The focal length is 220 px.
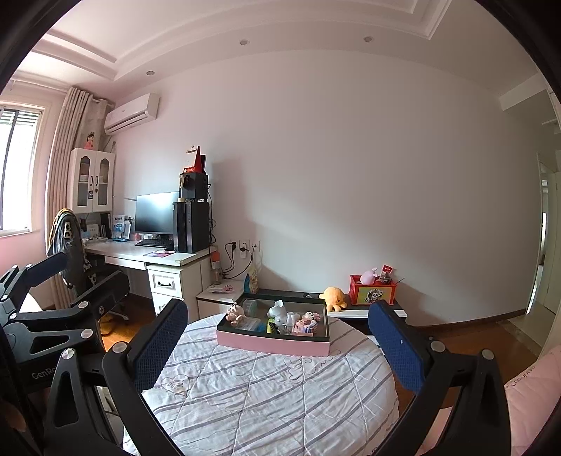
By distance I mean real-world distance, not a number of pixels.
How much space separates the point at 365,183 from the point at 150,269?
5.374ft

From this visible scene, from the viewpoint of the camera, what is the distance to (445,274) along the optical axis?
141.6 centimetres

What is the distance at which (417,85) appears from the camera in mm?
1252

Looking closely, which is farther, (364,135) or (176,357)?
(364,135)

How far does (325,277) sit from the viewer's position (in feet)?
5.274

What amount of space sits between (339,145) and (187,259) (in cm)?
135.2

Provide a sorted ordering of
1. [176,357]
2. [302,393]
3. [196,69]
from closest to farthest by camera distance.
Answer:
[302,393] → [176,357] → [196,69]

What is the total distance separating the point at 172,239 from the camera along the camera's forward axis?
1.707 m

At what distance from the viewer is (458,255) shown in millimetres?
1373

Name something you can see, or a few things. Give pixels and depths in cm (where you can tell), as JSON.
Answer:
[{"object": "desk", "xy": [140, 254], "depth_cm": 134.5}, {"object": "chair", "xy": [81, 259]}, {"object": "low shelf", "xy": [354, 310], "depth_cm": 131.0}, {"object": "monitor", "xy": [156, 213], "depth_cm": 163.4}, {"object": "pink tray", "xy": [273, 341], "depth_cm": 46.4}, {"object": "orange plush", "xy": [335, 297], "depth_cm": 132.6}]

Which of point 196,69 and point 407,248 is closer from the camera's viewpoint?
point 407,248

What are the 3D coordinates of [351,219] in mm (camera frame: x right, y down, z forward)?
(554, -155, 1526)

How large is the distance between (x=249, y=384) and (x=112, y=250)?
1670 mm

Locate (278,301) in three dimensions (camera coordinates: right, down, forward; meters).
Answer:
(0.006, 0.189, 0.650)

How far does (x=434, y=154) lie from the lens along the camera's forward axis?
1332 millimetres

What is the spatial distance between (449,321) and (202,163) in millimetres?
2578

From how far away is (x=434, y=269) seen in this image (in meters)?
1.434

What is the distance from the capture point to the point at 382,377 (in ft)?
1.138
